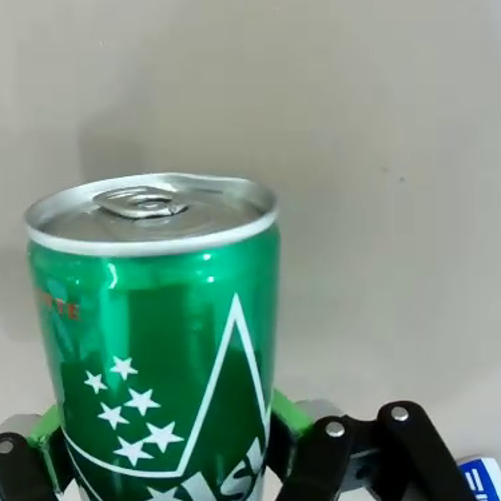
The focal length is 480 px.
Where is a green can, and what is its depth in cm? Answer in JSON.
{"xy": [155, 266], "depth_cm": 8.3}
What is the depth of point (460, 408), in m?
0.199
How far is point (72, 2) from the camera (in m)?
0.110
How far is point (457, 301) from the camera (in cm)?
16.2
